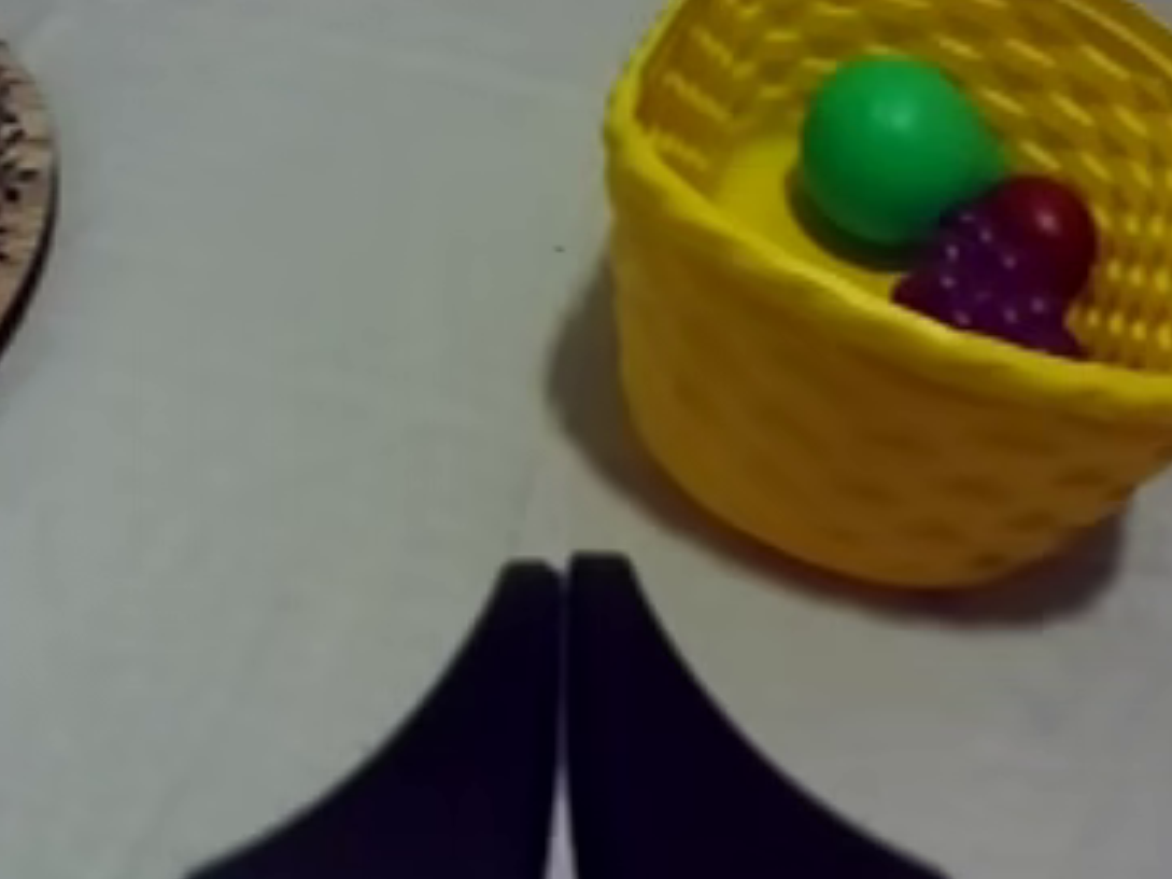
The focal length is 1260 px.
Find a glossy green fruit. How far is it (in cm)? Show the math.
Position in the image: (899, 159)
Edges: (834, 71), (939, 219)
Size in the image = sqrt((939 - 834)**2 + (219 - 71)**2) = 181 px
Actual size ~ 6.1 cm
Depth = focal length * actual size / size in the image = 1260 * 6.1 / 181 = 42.5 cm
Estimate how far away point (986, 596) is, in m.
0.341
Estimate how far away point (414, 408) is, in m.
0.350
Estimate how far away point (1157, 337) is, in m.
0.355
